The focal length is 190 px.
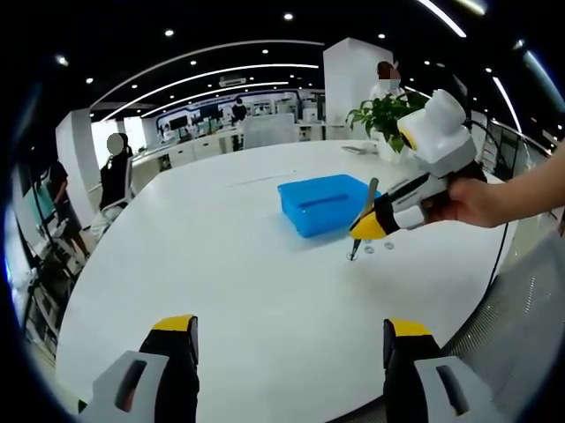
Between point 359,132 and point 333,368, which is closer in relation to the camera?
point 333,368

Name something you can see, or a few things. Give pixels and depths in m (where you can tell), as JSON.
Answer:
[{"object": "tweezers", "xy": [370, 195]}, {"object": "potted plant", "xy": [383, 114], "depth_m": 0.573}]

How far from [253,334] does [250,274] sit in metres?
0.091

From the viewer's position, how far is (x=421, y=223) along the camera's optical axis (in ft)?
0.523

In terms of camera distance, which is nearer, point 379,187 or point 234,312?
point 234,312

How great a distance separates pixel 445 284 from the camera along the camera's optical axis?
19.7 centimetres

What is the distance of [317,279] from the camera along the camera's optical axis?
0.238m

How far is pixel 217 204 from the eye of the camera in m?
0.435

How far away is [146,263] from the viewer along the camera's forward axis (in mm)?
272

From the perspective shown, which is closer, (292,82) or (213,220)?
(213,220)

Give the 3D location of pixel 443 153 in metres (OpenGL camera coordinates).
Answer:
(0.135, 0.067, -0.115)

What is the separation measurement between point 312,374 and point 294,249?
185 millimetres

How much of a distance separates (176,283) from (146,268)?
0.095m

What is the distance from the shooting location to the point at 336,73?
2.261 m

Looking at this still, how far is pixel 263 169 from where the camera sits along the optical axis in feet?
2.086

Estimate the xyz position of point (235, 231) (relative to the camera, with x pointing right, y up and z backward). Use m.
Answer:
(-0.106, -0.005, -0.339)

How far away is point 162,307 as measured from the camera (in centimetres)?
19.9

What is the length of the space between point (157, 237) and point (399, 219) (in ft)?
1.464
